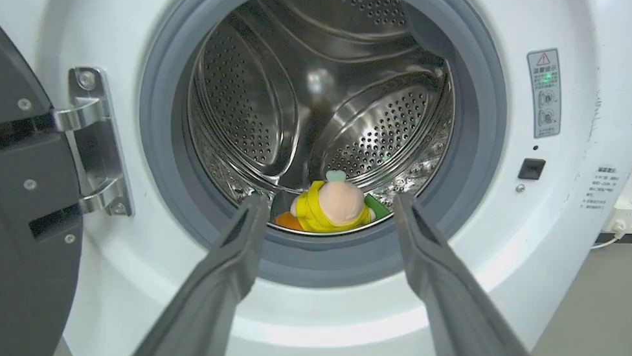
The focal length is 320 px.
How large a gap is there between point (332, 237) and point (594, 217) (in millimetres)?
305

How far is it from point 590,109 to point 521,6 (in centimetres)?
11.4

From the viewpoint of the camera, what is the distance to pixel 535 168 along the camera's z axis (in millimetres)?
305

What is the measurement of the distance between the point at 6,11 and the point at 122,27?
0.077m

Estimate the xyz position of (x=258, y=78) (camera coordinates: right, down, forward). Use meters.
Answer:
(-0.119, -0.199, 0.646)

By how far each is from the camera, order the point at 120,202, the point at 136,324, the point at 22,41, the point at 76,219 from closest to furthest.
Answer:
the point at 22,41
the point at 76,219
the point at 120,202
the point at 136,324

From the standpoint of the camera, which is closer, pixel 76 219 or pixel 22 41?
pixel 22 41

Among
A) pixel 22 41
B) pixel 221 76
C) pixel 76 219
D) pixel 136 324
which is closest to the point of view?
pixel 22 41

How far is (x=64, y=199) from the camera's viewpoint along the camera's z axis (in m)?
0.259

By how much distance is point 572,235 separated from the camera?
12.50 inches

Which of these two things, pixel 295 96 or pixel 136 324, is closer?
pixel 136 324

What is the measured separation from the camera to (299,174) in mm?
741

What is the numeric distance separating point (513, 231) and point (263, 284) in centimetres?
29.2

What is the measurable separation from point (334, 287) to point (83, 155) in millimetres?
291

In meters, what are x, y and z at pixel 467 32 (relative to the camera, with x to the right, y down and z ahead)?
(0.122, -0.118, 0.250)

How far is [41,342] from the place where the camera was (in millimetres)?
269

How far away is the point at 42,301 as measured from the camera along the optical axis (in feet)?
0.861

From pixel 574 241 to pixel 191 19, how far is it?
0.430 meters

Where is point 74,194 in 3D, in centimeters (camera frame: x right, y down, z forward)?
(-19.8, 1.4, 26.6)

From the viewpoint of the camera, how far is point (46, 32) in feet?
0.803

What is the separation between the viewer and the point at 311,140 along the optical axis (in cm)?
70.6

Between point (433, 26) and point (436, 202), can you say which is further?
point (436, 202)

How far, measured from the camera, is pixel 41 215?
24.7 cm
